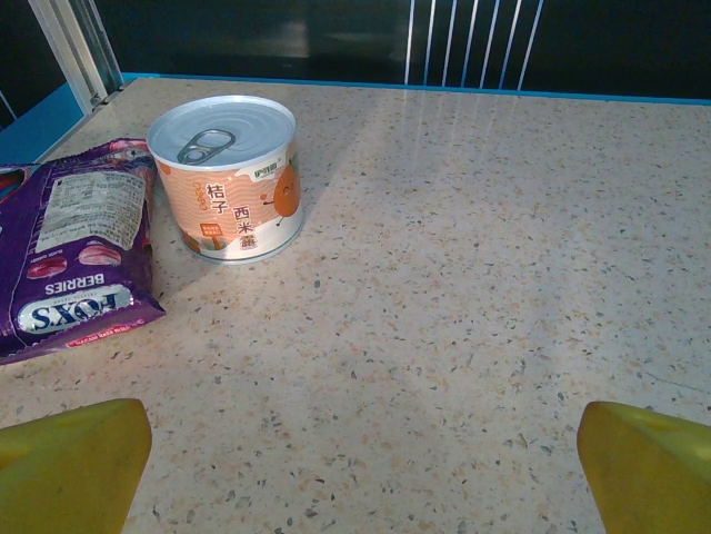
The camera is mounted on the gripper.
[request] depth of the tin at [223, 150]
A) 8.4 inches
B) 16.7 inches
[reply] A
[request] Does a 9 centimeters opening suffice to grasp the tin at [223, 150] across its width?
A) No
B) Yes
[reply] B
